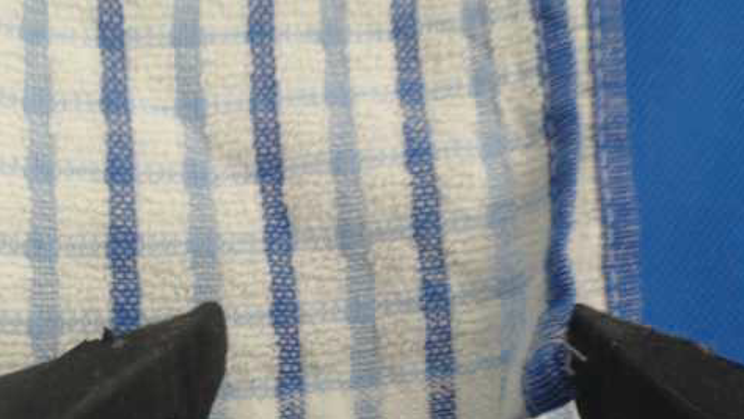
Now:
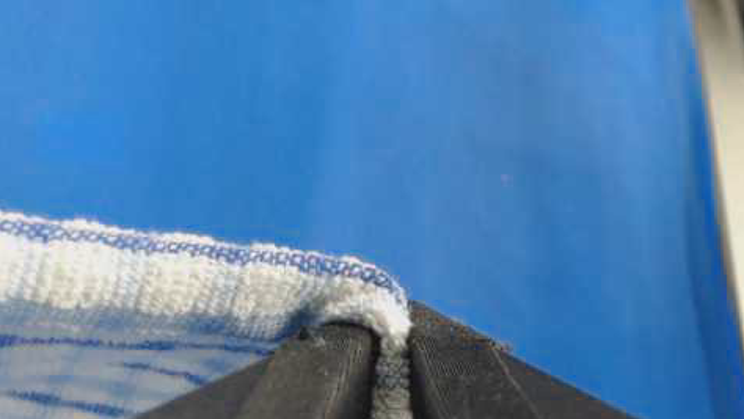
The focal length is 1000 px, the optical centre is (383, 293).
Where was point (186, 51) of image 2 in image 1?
out of view
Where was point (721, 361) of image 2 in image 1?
out of view
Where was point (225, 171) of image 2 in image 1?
out of view
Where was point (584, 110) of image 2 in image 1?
out of view
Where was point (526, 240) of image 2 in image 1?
out of view
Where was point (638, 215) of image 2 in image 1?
out of view
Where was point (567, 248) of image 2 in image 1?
out of view
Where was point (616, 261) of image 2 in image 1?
out of view
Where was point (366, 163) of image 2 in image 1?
out of view
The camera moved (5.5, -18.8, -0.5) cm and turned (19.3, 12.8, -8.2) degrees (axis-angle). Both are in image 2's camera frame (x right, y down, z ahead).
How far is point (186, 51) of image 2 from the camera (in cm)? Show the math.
Match in image 1: out of view, so can't triangulate
Estimated depth: about 35.4 cm
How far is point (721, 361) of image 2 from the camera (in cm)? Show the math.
Match in image 1: out of view, so can't triangulate
Estimated depth: about 38.8 cm
